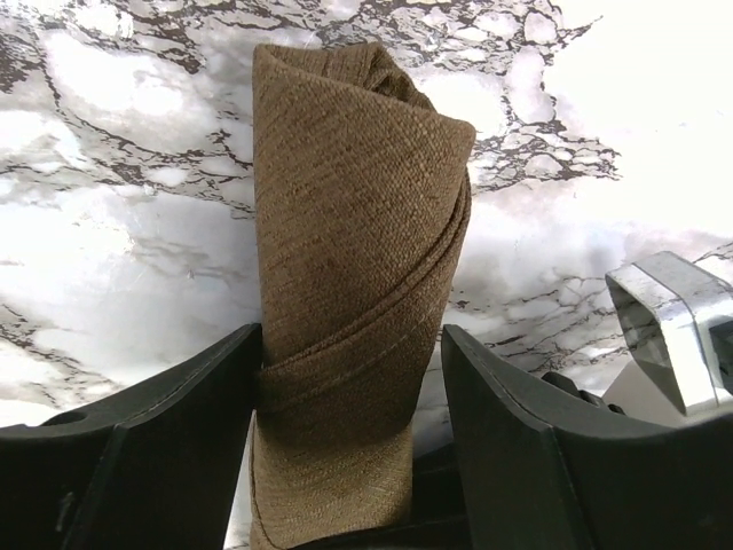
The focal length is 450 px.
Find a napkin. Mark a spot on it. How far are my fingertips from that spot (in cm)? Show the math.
Where the fingertips would meet: at (350, 337), depth ≈ 14.9 cm
Napkin: at (356, 219), depth ≈ 10.9 cm
Forward = object depth − fingertip depth = 10.9 − 14.9 = -4.0 cm
Right of the fingertips ≈ 0.3 cm
Down from the fingertips ≈ -3.4 cm
Total distance = √(forward² + right² + down²) = √((-4.0)² + 0.3² + (-3.4)²) = 5.3 cm
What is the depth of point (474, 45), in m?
0.134
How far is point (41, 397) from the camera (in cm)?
13.9
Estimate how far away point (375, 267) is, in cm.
11.5
